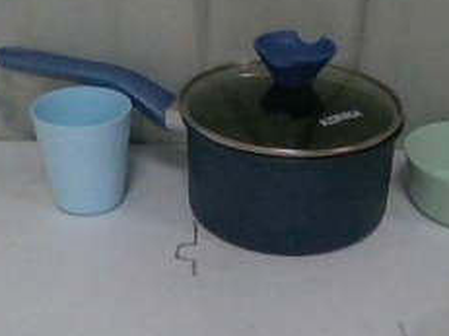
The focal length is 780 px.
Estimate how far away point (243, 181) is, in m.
0.549
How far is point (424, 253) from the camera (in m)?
0.583
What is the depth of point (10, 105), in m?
0.695
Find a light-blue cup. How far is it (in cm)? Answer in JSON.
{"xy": [78, 121], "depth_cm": 63.0}
